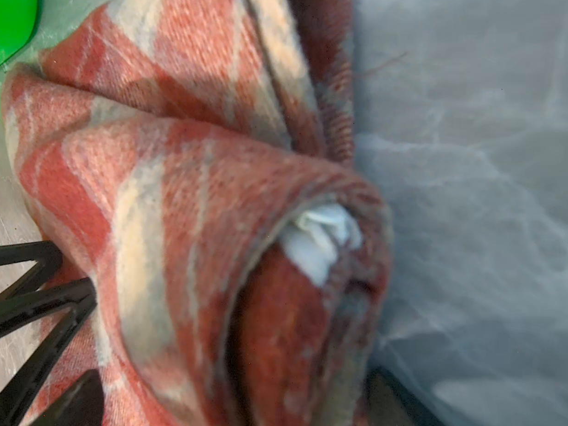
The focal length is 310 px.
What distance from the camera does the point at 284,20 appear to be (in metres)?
0.082

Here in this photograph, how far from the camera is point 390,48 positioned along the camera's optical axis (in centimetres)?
9.5

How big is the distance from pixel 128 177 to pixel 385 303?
0.283ft

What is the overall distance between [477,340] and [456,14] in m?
0.079

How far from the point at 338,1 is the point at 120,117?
0.278 feet

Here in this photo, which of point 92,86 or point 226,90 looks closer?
point 226,90

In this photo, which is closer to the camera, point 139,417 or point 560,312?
point 560,312

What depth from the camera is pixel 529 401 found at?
0.087 meters

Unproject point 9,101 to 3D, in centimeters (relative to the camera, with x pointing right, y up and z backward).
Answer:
(-14.8, 5.7, -14.4)

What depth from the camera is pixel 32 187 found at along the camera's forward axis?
0.132 meters

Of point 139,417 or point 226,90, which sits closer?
point 226,90

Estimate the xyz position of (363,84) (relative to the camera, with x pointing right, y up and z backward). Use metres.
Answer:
(0.023, 0.037, -0.099)

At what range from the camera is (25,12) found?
18.8 centimetres

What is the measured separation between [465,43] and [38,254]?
22.3 centimetres

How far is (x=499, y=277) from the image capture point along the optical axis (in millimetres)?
88

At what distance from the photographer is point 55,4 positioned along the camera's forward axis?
0.187 m

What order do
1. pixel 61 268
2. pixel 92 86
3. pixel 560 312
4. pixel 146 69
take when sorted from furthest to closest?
pixel 61 268
pixel 92 86
pixel 146 69
pixel 560 312

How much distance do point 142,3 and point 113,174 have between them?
0.059m

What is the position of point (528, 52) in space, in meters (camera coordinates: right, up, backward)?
(0.055, 0.035, -0.082)

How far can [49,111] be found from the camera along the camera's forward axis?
0.128 metres

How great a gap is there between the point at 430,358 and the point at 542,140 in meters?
0.059

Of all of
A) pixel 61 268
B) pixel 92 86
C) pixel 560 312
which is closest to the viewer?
pixel 560 312

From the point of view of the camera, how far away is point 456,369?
0.307 feet
